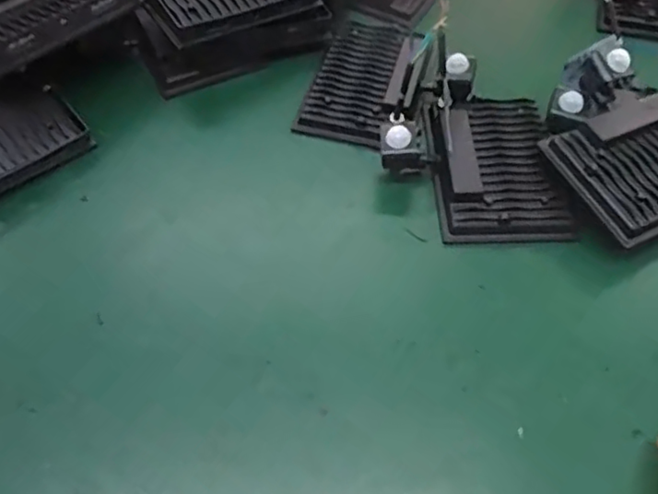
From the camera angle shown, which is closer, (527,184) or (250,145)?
(527,184)

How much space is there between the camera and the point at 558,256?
1.906 ft

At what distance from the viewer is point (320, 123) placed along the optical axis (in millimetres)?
656

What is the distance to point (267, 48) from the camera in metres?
0.708

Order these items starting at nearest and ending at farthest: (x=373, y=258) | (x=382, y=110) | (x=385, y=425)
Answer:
(x=385, y=425), (x=373, y=258), (x=382, y=110)

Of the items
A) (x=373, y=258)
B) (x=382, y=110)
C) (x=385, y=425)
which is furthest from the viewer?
(x=382, y=110)

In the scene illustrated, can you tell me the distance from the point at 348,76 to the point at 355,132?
0.271ft

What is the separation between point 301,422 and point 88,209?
30.6cm

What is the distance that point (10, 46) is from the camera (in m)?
0.586

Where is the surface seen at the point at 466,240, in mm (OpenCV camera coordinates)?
(131, -7, 581)

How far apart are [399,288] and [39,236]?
35.2cm

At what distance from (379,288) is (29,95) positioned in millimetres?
414

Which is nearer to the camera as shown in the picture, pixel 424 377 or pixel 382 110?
pixel 424 377

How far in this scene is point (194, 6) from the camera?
0.663m

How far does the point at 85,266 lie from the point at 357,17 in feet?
1.400

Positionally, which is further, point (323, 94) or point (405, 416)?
point (323, 94)

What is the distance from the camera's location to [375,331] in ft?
1.727

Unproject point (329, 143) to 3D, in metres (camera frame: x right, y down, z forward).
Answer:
(0.000, -0.110, 0.650)

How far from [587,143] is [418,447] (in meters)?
0.319

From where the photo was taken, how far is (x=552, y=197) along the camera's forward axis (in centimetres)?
58.7

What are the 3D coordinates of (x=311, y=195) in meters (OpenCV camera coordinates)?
(-0.018, -0.052, 0.620)

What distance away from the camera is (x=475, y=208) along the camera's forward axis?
1.905 feet

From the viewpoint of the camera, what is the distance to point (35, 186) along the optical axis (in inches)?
24.31
